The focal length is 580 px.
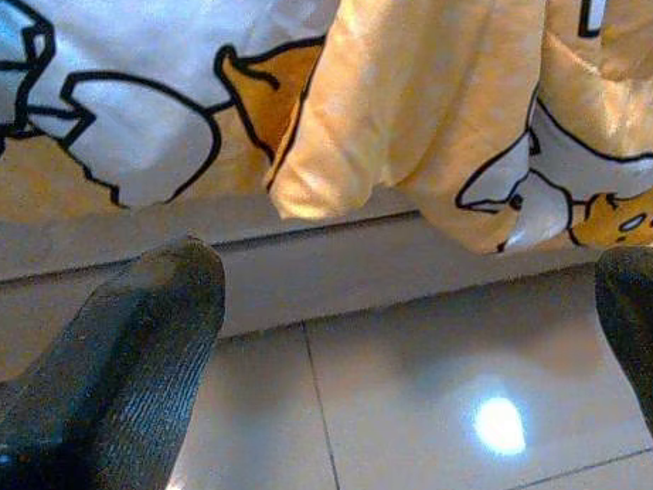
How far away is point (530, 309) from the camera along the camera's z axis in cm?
82.2

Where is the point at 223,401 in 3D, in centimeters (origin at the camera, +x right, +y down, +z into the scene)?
(-13.0, 19.7, 75.4)

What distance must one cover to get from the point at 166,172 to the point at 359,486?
0.50 meters

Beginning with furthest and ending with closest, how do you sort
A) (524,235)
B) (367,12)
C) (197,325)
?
(524,235) → (367,12) → (197,325)

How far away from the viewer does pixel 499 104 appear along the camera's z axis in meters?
0.35

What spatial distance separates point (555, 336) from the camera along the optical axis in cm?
80.6

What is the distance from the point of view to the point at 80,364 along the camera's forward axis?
6.6 centimetres

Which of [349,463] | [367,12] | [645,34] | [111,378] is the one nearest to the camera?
[111,378]

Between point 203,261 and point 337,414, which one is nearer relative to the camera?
point 203,261

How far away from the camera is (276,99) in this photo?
0.35 meters

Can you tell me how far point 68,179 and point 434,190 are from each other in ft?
0.82

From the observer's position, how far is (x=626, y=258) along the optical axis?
0.09 m

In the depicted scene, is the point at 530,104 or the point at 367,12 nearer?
the point at 367,12

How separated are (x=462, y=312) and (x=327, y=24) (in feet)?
1.92

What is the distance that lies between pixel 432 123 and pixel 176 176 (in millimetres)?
172

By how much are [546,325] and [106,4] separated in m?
0.71

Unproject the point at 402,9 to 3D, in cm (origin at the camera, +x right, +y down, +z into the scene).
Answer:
(3.8, -11.7, 27.7)

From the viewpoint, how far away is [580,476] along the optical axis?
71.7cm

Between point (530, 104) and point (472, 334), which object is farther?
point (472, 334)

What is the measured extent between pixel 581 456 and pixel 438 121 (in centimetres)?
56.6

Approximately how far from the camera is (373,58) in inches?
11.23

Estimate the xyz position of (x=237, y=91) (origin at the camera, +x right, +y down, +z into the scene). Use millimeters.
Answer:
(-52, -90, 337)

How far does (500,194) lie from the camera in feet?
1.43
